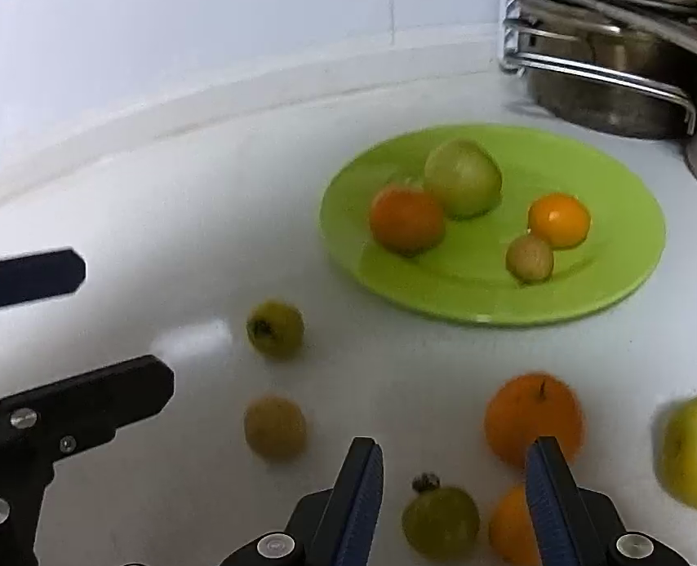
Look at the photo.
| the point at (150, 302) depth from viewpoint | 30.8cm |
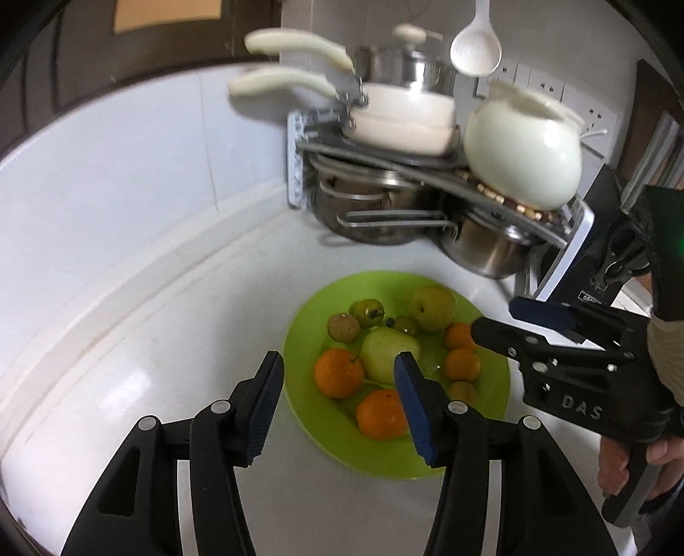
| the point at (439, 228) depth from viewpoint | 37.1cm |
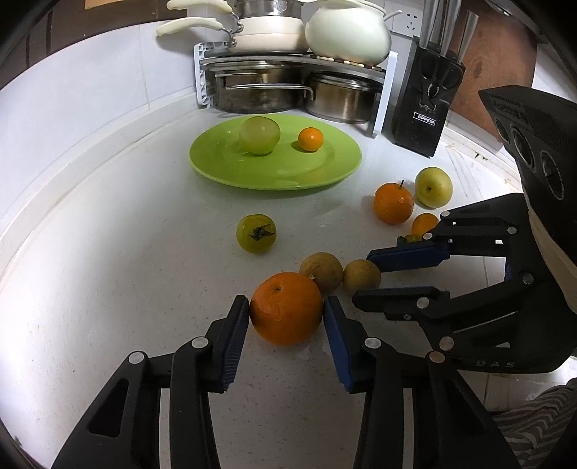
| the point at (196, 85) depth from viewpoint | 36.8cm |
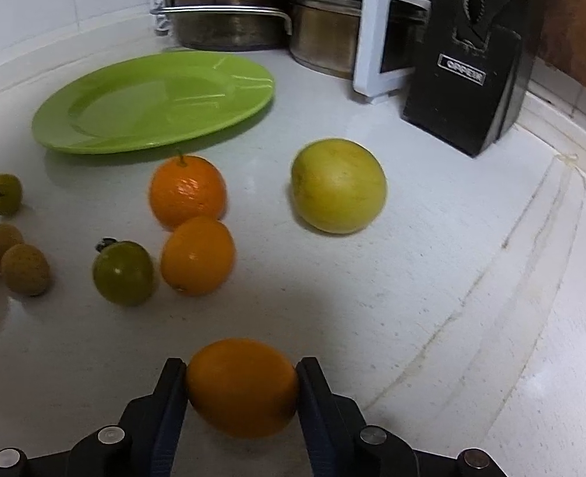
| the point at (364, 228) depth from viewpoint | 20.1cm |
